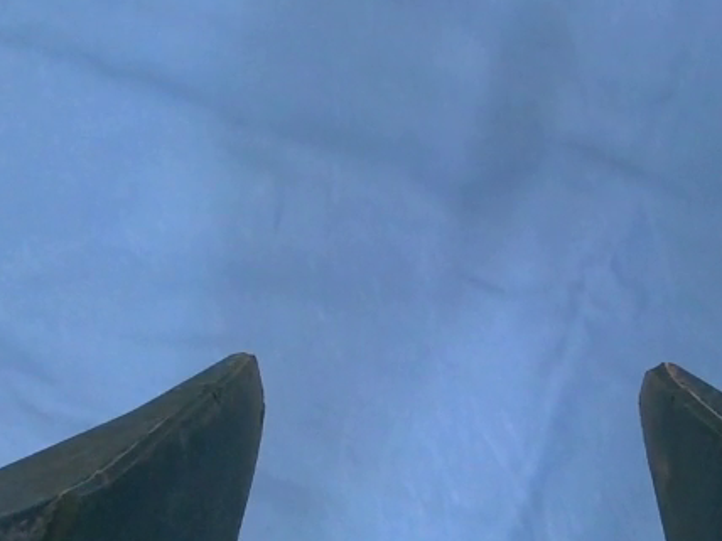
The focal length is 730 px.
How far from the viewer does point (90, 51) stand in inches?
12.72

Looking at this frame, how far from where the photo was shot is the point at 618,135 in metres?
0.277

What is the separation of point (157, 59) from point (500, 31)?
0.141m

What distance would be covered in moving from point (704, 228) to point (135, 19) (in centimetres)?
24.6

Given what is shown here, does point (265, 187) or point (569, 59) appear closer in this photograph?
point (569, 59)

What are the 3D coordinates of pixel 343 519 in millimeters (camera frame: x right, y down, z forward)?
(-7, 114, 333)

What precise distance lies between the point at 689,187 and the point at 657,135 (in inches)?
0.96

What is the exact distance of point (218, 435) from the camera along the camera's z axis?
0.127 metres

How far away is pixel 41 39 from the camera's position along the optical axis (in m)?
0.327

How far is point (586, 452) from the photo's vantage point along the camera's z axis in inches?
11.86

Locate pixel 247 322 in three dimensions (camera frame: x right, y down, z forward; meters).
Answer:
(-0.048, 0.023, 0.328)

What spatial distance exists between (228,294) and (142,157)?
0.222ft

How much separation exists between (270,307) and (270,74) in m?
0.097

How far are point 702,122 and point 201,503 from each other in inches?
9.29

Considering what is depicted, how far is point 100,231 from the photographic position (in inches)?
13.24

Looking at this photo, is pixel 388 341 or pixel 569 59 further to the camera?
pixel 388 341

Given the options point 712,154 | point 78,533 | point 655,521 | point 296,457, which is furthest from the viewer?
point 296,457

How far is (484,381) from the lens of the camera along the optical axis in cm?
30.6

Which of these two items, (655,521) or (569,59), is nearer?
(569,59)

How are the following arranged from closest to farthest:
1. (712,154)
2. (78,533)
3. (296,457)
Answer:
(78,533) < (712,154) < (296,457)

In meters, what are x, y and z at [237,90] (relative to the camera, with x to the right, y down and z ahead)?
(-0.049, -0.074, 0.311)

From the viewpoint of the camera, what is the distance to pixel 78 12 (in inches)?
12.65

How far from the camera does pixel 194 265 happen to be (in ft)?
1.079
